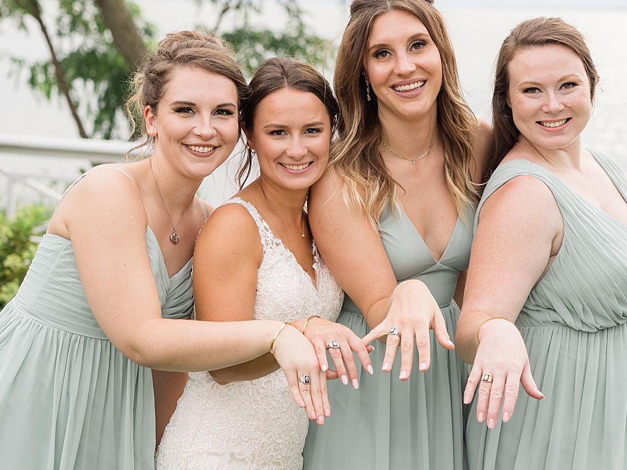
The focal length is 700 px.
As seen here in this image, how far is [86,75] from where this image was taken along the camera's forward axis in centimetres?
792

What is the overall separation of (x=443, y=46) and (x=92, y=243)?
4.49ft

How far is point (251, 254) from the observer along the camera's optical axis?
2.28 meters

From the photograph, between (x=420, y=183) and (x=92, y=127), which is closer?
(x=420, y=183)

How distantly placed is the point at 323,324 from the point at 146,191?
78 centimetres

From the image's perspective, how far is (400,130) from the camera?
2561 millimetres

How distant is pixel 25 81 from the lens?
8851 mm

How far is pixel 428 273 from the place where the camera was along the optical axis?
2435mm

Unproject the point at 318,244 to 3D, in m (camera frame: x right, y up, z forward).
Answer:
(0.02, -0.03, 2.42)

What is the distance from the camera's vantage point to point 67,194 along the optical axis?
7.39 ft

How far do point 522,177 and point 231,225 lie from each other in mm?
943

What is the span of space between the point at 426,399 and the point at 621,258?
80cm

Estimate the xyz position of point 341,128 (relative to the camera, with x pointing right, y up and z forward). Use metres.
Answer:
(0.10, 0.39, 2.60)

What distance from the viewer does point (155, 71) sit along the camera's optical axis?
7.72 ft

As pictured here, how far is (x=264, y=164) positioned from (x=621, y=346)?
130 cm

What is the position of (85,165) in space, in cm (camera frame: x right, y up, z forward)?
(-293, 90, 922)

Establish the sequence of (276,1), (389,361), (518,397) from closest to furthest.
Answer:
1. (389,361)
2. (518,397)
3. (276,1)

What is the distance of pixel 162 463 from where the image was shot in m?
2.37

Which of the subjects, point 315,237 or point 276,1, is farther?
point 276,1

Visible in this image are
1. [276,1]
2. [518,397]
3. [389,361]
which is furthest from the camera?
[276,1]

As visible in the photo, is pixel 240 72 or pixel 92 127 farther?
pixel 92 127

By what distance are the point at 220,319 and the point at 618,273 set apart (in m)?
1.21

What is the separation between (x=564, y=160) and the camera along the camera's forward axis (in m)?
2.36
